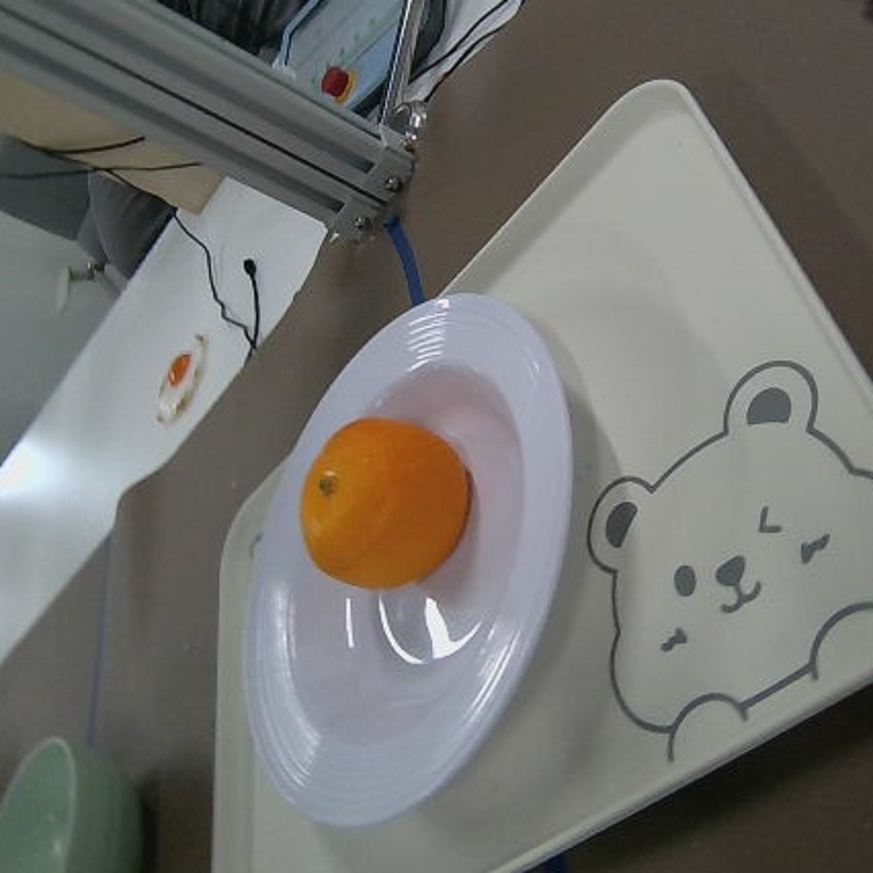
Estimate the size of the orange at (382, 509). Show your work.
Physical span ~ 7.1 cm
Edges: (363, 587), (404, 424)
Span in pixels = sqrt((404 - 363)**2 + (587 - 424)**2) = 168 px
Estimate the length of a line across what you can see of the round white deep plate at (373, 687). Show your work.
Physical span ~ 22.7 cm
Edges: (329, 823), (487, 297)
Span in pixels = sqrt((487 - 329)**2 + (823 - 297)**2) = 549 px
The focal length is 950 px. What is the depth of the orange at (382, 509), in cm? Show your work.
Distance from the camera = focal length * physical span / span in pixels = 950 * 7.1 / 168 = 40.1 cm
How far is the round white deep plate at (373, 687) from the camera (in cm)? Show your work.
Distance from the camera = focal length * physical span / span in pixels = 950 * 22.7 / 549 = 39.3 cm
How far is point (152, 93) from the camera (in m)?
0.507
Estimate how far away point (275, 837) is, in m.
0.450
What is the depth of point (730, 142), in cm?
37.3
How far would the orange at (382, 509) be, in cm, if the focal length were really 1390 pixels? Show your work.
Distance from the camera = focal length * physical span / span in pixels = 1390 * 7.1 / 168 = 58.7 cm
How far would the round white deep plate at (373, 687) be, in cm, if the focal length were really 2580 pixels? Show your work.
Distance from the camera = focal length * physical span / span in pixels = 2580 * 22.7 / 549 = 106.7 cm
